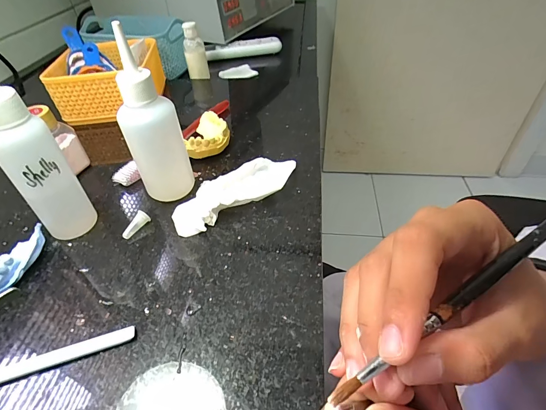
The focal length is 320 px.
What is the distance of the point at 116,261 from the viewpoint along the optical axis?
0.821 ft

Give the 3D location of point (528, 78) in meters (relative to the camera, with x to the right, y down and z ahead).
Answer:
(0.883, -0.437, 1.141)

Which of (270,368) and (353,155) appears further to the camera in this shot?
(353,155)

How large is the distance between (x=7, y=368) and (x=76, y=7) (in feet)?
2.882

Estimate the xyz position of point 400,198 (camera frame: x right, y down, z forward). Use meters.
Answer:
(0.611, -0.032, 1.561)

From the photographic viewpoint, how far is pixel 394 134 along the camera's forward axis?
53.63 inches

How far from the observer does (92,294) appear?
228mm

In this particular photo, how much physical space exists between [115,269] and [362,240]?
108.1 centimetres

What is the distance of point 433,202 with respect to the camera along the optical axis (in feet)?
5.065

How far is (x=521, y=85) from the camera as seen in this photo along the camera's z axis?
1.158 m

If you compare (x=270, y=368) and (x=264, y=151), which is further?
(x=264, y=151)

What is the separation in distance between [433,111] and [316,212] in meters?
1.183

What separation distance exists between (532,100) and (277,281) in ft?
4.666

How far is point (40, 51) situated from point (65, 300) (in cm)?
97.8

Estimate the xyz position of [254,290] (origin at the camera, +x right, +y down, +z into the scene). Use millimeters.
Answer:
(-14, 62, 228)

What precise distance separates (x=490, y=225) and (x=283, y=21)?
793 millimetres

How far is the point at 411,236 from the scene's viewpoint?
122 mm

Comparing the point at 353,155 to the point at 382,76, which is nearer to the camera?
the point at 382,76

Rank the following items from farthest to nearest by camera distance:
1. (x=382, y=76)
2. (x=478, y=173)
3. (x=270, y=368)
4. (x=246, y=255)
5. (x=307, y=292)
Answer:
1. (x=478, y=173)
2. (x=382, y=76)
3. (x=246, y=255)
4. (x=307, y=292)
5. (x=270, y=368)

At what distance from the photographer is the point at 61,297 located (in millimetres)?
228

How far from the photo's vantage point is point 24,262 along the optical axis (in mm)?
239

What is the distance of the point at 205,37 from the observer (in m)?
0.625

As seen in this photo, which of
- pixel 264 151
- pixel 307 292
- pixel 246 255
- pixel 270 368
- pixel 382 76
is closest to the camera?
pixel 270 368
